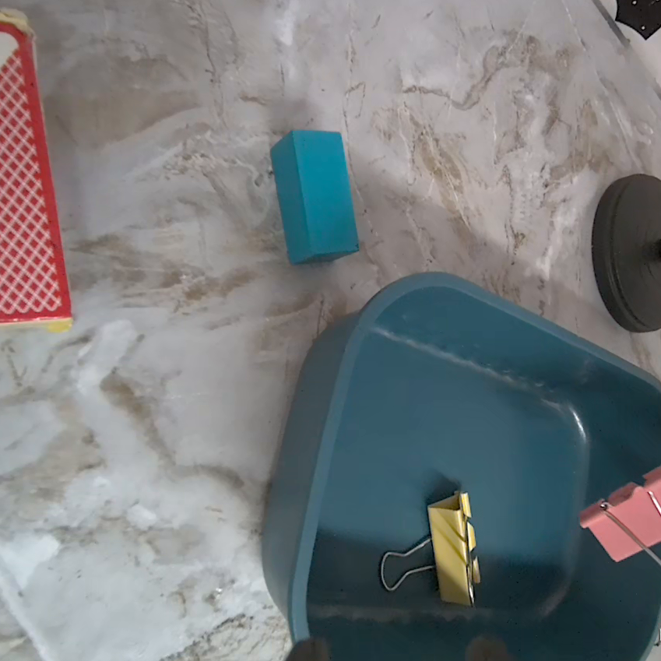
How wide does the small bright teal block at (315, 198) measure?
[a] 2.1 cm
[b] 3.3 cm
[b] 3.3 cm
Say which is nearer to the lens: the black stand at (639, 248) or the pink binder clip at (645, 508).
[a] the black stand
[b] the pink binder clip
[b] the pink binder clip
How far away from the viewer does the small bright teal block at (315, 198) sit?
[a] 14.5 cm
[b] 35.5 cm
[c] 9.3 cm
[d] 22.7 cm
[d] 22.7 cm
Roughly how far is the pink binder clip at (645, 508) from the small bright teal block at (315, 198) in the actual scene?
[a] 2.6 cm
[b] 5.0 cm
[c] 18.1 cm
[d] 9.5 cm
[c] 18.1 cm
